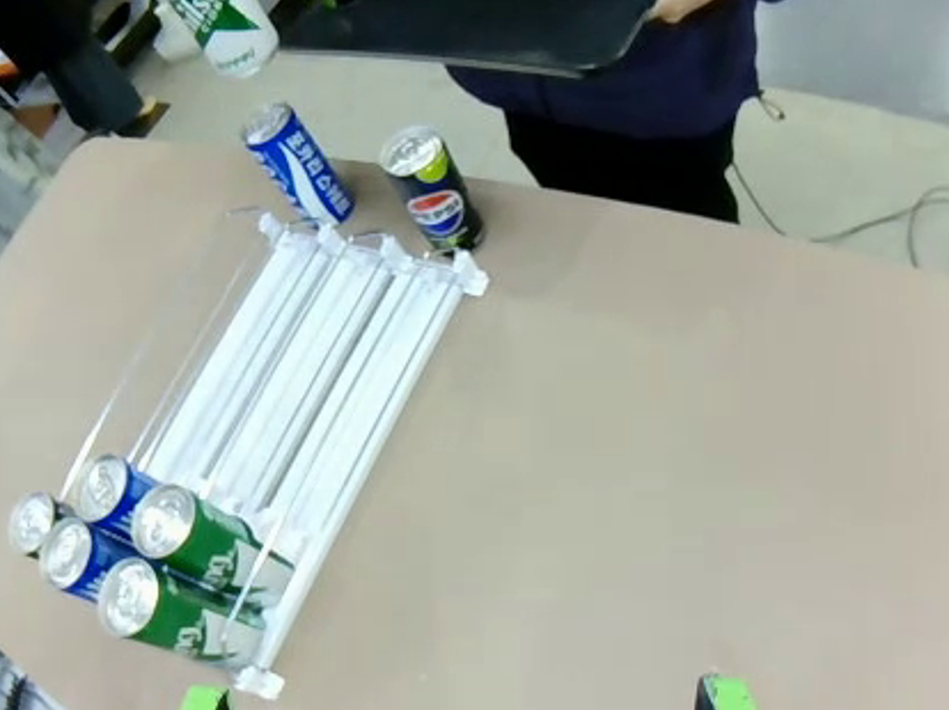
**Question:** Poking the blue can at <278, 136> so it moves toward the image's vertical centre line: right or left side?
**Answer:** left

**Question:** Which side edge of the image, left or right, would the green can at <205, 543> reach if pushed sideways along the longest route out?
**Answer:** right

